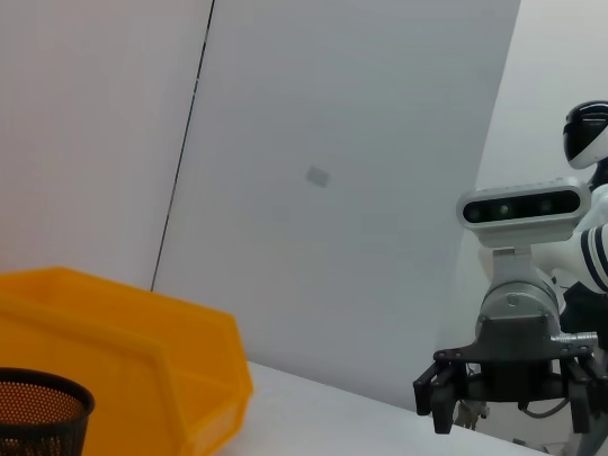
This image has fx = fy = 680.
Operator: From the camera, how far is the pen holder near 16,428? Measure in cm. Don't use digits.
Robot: Thirty-five centimetres.
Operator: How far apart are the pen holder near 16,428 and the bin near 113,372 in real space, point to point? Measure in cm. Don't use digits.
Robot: Fifteen centimetres.
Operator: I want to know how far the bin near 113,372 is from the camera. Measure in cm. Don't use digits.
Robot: Fifty centimetres.
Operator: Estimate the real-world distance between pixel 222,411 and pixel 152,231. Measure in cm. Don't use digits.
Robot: Forty-four centimetres.
